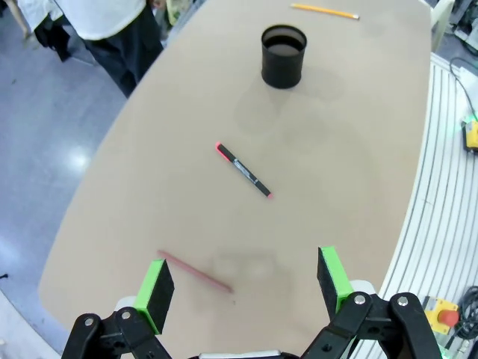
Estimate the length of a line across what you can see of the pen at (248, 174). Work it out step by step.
Real size ≈ 13.7 cm
Edge pixels: (216, 143), (271, 197)
Size in pixels = √((271 − 216)² + (197 − 143)²) = 77 px
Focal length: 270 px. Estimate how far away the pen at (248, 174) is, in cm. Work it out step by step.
Distance = focal length × real size / size in pixels = 270 × 13.7 / 77 = 48.0 cm
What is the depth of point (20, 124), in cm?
178.8
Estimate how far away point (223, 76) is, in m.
0.531
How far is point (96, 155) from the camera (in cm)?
51.1
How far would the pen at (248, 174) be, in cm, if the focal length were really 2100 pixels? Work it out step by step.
Distance = focal length × real size / size in pixels = 2100 × 13.7 / 77 = 373.6 cm
